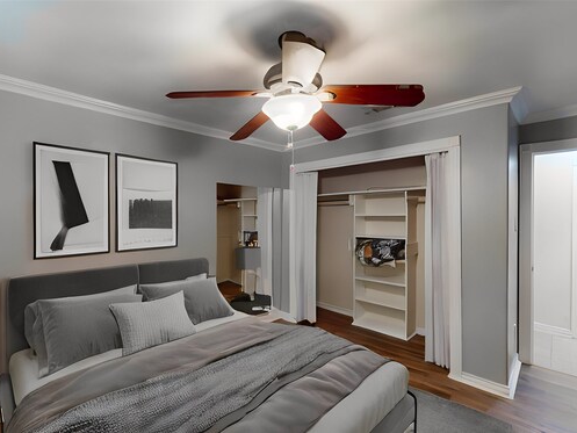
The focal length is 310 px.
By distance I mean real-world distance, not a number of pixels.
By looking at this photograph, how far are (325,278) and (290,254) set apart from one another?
1013mm

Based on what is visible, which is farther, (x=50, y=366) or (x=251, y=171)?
(x=251, y=171)

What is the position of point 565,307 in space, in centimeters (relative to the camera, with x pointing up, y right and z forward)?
(-120, 366, 426)

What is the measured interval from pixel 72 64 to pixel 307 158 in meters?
2.95

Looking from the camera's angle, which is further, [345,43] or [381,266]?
[381,266]

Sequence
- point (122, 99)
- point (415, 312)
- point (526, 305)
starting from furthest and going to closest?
point (415, 312) > point (526, 305) > point (122, 99)

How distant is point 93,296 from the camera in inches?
92.1

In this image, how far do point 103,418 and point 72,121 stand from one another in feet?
7.99

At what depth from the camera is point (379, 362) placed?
2.12 meters

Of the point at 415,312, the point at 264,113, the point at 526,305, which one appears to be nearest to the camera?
the point at 264,113

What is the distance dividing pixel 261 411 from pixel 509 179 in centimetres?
275

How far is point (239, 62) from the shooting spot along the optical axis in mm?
2103

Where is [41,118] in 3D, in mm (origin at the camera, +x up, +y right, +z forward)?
(816, -2071, 2440)

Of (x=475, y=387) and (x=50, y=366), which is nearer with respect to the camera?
(x=50, y=366)

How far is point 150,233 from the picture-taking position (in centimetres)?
312

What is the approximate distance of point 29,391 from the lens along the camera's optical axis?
1712mm

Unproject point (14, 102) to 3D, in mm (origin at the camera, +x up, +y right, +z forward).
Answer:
(904, -2178, 2304)

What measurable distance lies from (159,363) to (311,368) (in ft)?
3.11

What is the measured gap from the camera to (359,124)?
3.64 m

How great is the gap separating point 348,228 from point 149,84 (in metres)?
3.52

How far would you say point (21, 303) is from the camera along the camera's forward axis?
2234 mm

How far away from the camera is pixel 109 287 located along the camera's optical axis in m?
2.69

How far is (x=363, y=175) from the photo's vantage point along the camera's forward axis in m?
4.48
